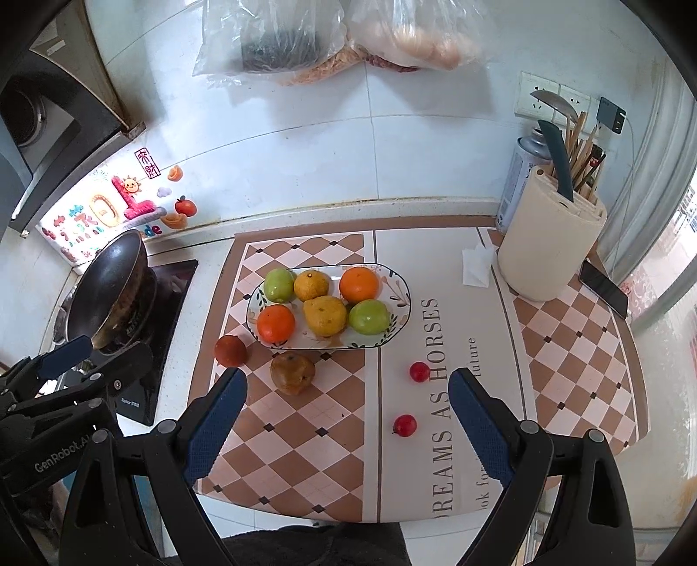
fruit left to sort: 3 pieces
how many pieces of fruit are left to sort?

3 pieces

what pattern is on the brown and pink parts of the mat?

checkered diamonds

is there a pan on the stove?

Yes, a dark pan is on the stove.

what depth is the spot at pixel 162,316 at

50.6 centimeters

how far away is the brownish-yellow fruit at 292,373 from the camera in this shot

35.0 centimeters

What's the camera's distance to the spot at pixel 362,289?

41.8 centimeters

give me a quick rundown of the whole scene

A kitchen counter with a mat holds a plate of mixed fruit, with more pieces lying loose around it. A pan sits on a stove to the left, and a cream utensil holder stands to the right. Black robot arms reach in from the lower edges, and plastic bags hang on the wall above.

